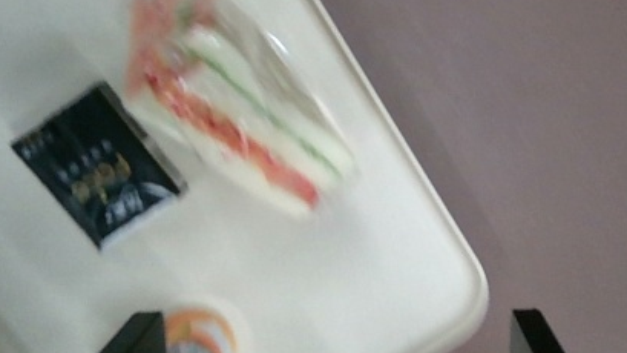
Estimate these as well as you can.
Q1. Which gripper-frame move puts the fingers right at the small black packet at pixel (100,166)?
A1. You'd move 0.136m left, 0.006m up and 0.150m forward.

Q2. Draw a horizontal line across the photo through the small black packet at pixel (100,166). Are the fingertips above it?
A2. No.

